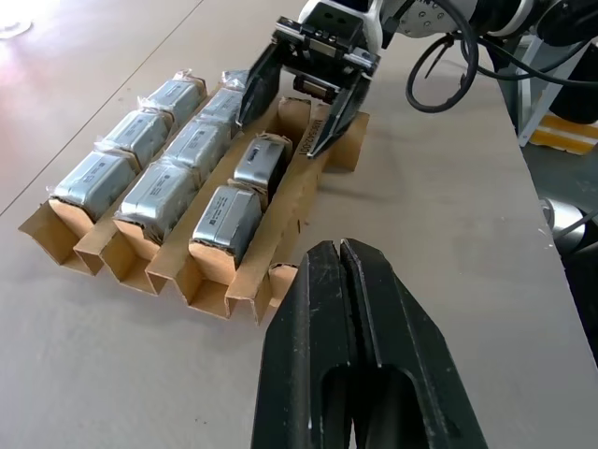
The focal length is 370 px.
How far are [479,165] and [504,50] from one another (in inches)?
5.99

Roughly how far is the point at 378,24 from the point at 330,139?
4.10 inches

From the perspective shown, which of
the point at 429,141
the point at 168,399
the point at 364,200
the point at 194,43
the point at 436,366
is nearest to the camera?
the point at 436,366

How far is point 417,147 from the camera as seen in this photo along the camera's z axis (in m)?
0.314

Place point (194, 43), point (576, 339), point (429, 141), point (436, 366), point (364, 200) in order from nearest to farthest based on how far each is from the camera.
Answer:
point (436, 366)
point (576, 339)
point (364, 200)
point (429, 141)
point (194, 43)

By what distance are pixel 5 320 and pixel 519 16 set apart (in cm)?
42.6

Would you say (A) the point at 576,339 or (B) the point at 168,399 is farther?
(A) the point at 576,339

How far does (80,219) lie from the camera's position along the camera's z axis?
0.208 metres

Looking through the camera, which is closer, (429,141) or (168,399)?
(168,399)

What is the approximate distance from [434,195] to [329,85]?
113 mm

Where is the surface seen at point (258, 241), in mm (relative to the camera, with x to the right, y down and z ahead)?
(-24, 9, 206)

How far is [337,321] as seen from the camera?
0.065 metres

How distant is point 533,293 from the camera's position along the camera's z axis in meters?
0.226

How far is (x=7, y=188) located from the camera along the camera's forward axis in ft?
0.859

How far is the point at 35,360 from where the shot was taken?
0.183 metres

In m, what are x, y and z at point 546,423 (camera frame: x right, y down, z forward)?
(0.118, 0.095, 0.176)

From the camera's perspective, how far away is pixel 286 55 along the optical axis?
0.249 metres

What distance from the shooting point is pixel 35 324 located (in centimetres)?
19.6

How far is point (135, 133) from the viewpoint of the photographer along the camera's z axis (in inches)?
9.56

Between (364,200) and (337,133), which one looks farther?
(364,200)

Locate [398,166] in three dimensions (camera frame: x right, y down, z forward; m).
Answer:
(0.078, -0.048, 0.297)
